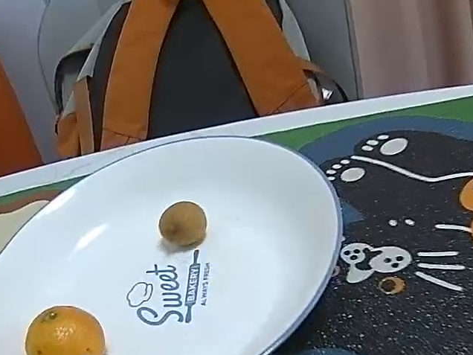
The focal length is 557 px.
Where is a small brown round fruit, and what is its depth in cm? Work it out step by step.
Pixel: (183, 223)
Opposite edges: (158, 225), (207, 225)
Size in the image = 207 − 158 = 49 px
True size ≈ 2.8 cm
Distance = focal length × true size / size in the image = 557 × 2.8 / 49 = 31.8 cm
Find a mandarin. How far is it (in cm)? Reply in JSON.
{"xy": [64, 342], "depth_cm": 26.1}
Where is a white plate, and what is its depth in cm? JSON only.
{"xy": [267, 189], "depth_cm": 31.2}
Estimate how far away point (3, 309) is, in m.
0.307
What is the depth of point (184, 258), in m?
0.324
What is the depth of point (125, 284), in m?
0.324
